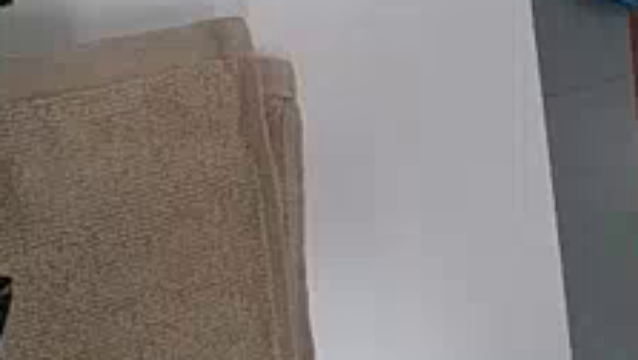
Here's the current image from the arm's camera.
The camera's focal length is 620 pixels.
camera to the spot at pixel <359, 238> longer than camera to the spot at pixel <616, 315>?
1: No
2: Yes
1
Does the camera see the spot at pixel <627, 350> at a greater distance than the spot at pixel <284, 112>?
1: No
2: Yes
2
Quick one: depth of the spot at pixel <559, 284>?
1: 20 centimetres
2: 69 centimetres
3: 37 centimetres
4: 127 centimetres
3
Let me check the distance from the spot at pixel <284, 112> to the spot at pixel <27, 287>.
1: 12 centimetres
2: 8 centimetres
1
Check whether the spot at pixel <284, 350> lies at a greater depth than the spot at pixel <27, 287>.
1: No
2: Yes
2
